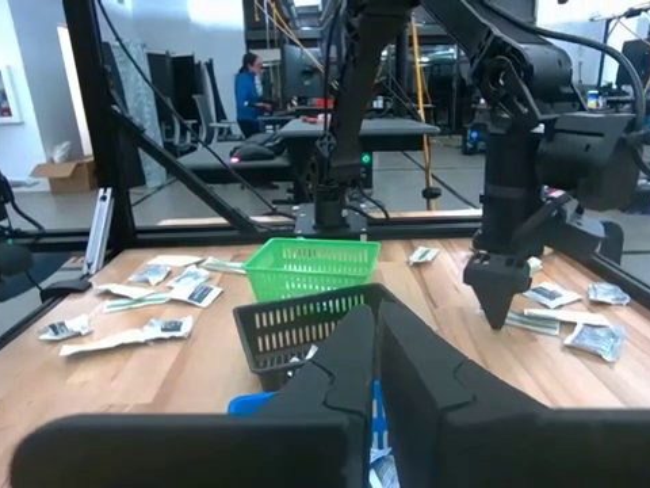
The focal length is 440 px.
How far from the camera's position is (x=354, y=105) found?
0.644m

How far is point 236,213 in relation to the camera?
0.768 metres

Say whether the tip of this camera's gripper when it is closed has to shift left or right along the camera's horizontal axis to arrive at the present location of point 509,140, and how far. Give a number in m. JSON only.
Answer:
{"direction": "right", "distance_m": 0.157}

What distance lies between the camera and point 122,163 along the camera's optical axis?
0.742 meters

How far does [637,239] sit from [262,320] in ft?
9.303

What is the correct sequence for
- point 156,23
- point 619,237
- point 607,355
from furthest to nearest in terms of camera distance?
1. point 156,23
2. point 619,237
3. point 607,355

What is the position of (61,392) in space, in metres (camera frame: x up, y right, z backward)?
(-0.134, -0.238, -0.400)

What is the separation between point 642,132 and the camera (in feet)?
1.127

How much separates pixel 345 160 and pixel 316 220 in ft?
0.377

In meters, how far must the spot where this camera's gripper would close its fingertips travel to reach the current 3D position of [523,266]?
0.354

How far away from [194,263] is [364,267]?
0.282 metres

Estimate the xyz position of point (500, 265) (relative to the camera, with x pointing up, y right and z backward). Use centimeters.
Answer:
(-2.0, 16.8, -41.5)

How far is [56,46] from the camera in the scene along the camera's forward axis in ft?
13.004

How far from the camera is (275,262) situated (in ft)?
1.979

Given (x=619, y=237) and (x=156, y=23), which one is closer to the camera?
(x=619, y=237)

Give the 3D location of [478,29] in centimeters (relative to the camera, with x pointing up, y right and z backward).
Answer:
(20.8, 14.9, -42.0)

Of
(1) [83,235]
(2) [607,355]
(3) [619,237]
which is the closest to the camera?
(2) [607,355]

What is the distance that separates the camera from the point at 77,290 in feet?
2.004

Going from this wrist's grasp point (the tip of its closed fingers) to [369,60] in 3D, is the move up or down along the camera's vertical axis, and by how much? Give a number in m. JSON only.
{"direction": "up", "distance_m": 0.270}

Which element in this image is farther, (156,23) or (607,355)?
(156,23)

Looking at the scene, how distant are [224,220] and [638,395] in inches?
26.57

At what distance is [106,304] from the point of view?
22.41 inches

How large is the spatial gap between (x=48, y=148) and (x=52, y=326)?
415.4cm

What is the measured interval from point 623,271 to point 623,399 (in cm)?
26.6

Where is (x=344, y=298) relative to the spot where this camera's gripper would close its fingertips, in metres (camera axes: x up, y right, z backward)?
(-0.039, 0.007, -0.351)

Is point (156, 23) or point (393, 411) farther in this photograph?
point (156, 23)

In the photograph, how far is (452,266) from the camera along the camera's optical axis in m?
0.643
